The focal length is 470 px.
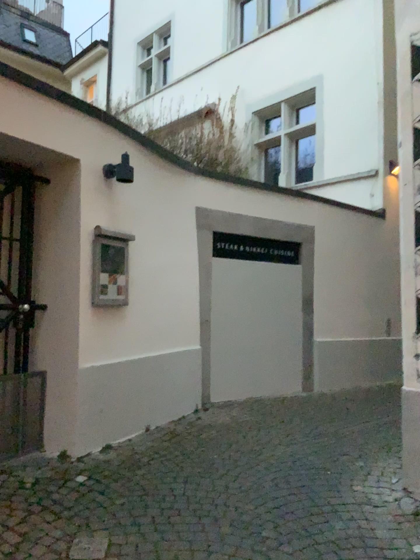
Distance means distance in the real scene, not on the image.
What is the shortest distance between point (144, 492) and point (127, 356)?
119 centimetres

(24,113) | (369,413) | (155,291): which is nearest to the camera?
(24,113)

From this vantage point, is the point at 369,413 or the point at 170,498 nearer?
the point at 170,498

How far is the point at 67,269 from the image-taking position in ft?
11.1

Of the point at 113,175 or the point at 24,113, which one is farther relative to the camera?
the point at 113,175

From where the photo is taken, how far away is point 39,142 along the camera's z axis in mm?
3070

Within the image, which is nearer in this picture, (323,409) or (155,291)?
(155,291)

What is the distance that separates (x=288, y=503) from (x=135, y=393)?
62.5 inches

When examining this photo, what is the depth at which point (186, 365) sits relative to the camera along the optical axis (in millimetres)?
4602

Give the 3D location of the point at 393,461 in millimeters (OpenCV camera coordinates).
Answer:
(1316, 1337, 3336)

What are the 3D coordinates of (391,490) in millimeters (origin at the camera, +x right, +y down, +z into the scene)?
(1122, 1329, 2879)

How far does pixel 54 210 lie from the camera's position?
348 centimetres

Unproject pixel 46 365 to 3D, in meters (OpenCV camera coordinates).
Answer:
(-1.19, 0.67, 3.42)

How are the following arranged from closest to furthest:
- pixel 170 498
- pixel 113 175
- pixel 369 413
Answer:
1. pixel 170 498
2. pixel 113 175
3. pixel 369 413

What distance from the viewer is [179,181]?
15.3ft

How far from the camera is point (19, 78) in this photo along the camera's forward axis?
2947 mm

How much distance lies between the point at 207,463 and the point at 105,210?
6.56 ft

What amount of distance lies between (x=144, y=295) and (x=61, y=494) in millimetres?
1777

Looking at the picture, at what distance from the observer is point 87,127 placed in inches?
136

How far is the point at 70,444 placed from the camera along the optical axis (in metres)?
3.27

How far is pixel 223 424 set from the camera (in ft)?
13.8

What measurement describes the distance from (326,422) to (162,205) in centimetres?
254

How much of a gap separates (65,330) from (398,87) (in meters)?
2.79
